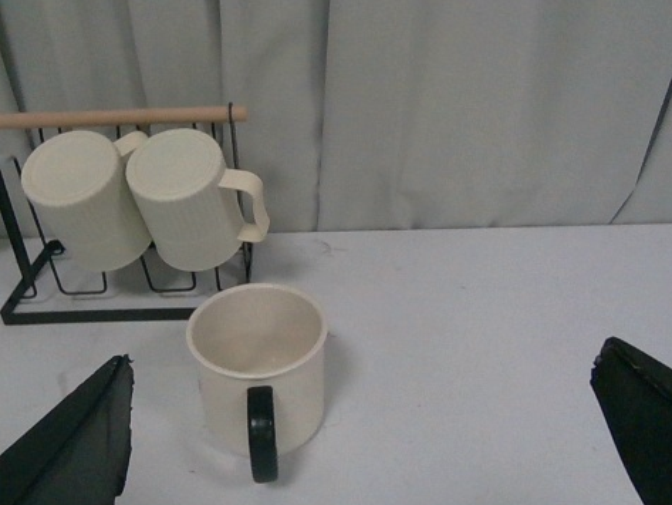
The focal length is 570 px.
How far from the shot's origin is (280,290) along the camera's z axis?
1.338 feet

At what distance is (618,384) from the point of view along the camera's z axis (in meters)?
0.096

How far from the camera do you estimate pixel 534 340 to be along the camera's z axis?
0.505 m

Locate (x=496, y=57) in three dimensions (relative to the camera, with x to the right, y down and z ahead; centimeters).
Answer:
(14.8, -18.1, 52.7)

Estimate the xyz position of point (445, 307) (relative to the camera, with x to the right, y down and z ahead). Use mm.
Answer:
(101, 51, 537)

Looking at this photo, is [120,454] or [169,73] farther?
[169,73]

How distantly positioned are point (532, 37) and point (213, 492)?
462mm

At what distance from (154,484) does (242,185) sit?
0.216 m

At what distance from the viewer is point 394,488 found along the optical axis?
1.237ft

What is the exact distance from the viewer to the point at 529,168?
0.607 metres

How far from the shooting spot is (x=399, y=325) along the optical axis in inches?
20.30

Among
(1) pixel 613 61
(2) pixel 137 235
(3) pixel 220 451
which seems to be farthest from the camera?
(1) pixel 613 61

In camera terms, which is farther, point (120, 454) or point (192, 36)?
point (192, 36)

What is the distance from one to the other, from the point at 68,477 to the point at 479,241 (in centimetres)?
59.5

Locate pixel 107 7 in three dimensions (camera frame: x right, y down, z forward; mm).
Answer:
(-197, -211, 466)

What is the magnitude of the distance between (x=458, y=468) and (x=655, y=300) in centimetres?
29.2

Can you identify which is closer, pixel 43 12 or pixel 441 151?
pixel 43 12

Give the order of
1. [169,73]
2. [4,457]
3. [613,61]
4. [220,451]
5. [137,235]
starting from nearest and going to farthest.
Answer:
[4,457] < [220,451] < [137,235] < [169,73] < [613,61]

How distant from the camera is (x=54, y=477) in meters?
0.072

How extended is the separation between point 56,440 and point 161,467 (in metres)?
0.340

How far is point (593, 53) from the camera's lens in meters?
0.529

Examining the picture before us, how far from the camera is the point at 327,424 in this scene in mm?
420

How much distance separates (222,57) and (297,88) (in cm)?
7.7
